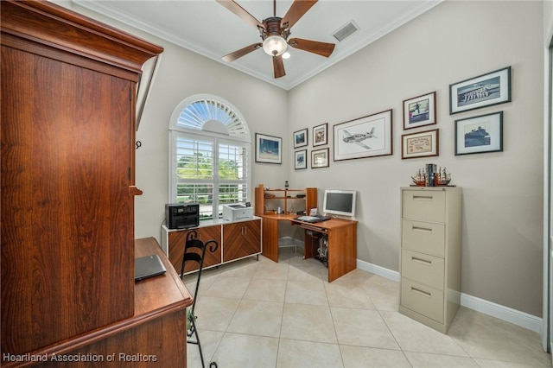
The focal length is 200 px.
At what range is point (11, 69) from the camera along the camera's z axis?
55 cm

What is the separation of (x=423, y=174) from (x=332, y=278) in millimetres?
1691

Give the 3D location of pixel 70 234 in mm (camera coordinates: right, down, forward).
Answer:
(-665, 163, 644)

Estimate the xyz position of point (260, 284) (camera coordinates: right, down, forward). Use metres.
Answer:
(-0.20, 1.29, 2.55)

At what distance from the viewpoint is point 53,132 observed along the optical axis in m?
0.61

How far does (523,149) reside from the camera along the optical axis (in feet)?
5.88

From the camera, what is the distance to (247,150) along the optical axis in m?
3.69

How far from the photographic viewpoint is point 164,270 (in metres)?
1.17

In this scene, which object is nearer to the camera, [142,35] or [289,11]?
[289,11]

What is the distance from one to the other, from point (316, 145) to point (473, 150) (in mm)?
2109

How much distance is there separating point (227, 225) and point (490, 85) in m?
3.41

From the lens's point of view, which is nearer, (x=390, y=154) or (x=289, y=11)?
(x=289, y=11)

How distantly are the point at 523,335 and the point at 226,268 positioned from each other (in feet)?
10.3

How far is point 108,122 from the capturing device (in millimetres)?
708

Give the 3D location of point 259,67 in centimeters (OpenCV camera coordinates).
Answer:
(-31, -214, 367)

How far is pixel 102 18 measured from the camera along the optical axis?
246 centimetres

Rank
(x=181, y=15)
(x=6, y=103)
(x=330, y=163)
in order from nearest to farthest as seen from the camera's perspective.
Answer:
(x=6, y=103) < (x=181, y=15) < (x=330, y=163)

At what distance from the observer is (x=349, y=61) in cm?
317

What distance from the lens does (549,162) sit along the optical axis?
1.52 metres

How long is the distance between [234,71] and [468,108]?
11.0 feet

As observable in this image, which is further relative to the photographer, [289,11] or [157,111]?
[157,111]

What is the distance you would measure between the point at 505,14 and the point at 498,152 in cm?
129

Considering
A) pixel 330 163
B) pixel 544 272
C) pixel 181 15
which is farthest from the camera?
pixel 330 163
